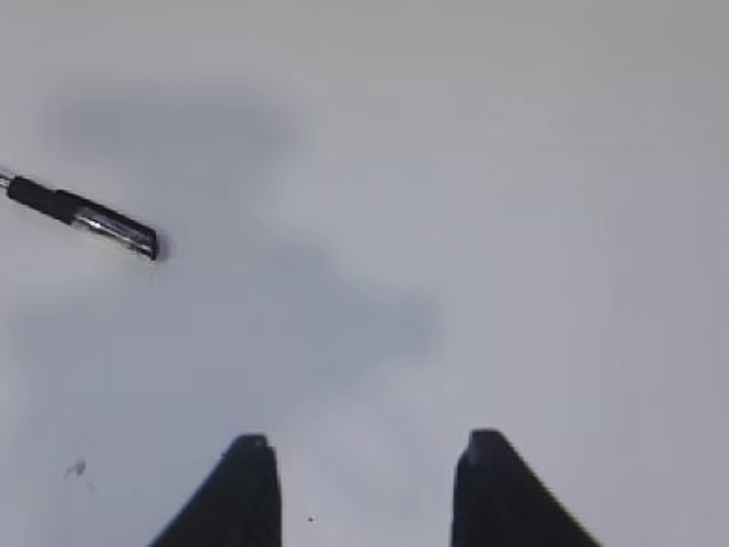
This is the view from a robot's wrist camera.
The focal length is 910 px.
Prompt: Report the depth value at pixel (402, 80). I need it in cm. No need to be exact. Leave out the unit.
Response: 42

Prompt: What's the spatial distance between pixel (80, 544) and pixel (93, 283)? I need it in cm. No need to be exact. Leave out the unit.
Response: 10

Prompt: Pixel (181, 120) — depth? I need it in cm. No need to be exact. Leave out the unit.
Response: 41

Prompt: From where this photo was taken, how far away is pixel (276, 127)? I need it in cm. No need to be exact. Leave out the unit.
Response: 41

Prompt: Is pixel (80, 544) out past 70 cm from the camera? (Y/N)
Response: N

Prompt: What's the distance from my viewpoint to pixel (30, 510)? I need it in cm. No need to be exact. Leave out the unit.
Response: 36

Prompt: What's the straight distance from pixel (402, 80) over to pixel (276, 127)? I need it in cm. No need to be exact. Leave out the unit.
Response: 6

